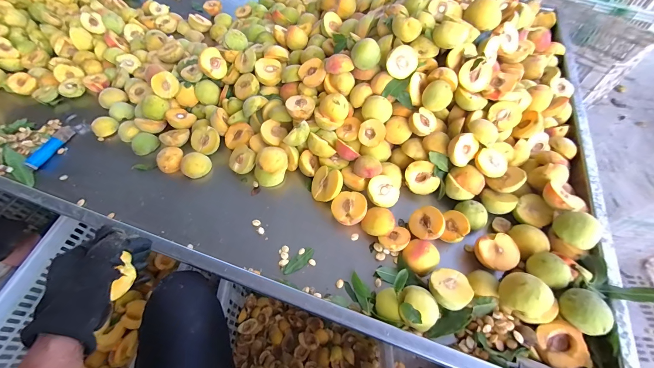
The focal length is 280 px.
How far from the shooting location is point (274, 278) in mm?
470

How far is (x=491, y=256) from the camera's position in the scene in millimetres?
454

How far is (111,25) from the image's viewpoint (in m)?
0.83

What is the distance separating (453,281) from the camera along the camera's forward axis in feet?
1.41

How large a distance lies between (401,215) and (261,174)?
11.75 inches

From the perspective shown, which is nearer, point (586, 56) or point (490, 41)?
point (490, 41)

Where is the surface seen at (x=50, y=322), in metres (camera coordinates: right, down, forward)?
(-0.280, 0.140, 0.280)

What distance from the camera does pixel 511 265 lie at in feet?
1.47

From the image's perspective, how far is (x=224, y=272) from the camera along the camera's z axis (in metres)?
0.43

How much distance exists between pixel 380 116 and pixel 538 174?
309 millimetres

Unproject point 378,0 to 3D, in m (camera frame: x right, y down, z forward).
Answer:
(0.128, -0.461, 0.693)

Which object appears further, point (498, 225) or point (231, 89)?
point (231, 89)

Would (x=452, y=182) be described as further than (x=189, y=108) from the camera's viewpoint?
No

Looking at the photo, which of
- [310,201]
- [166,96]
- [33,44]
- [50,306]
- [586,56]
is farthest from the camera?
[586,56]

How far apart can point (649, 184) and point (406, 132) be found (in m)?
1.11

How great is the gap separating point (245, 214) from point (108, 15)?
80.4 cm

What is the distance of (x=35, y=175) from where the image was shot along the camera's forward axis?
1.950ft

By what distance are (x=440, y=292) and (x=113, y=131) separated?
0.77 metres

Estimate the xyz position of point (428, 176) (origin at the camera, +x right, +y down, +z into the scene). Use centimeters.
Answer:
(19.8, -1.4, 53.9)

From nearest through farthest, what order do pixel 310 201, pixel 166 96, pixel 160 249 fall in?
pixel 160 249 → pixel 310 201 → pixel 166 96

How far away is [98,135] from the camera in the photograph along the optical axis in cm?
64.7

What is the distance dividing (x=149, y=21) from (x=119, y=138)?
20.17 inches

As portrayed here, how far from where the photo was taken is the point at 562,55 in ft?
2.41
